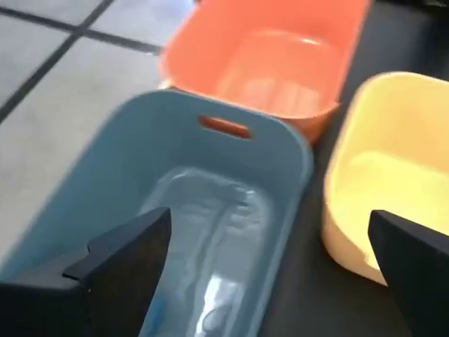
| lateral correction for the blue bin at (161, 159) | left |
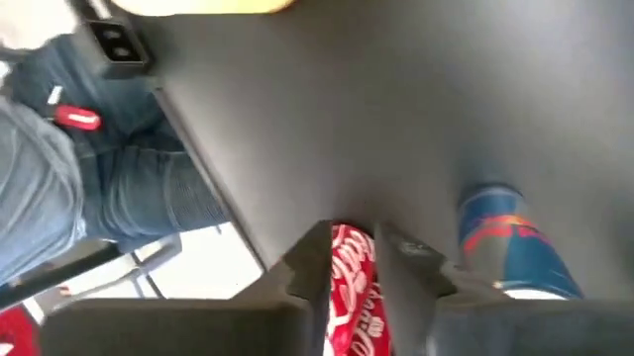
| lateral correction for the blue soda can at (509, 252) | right |
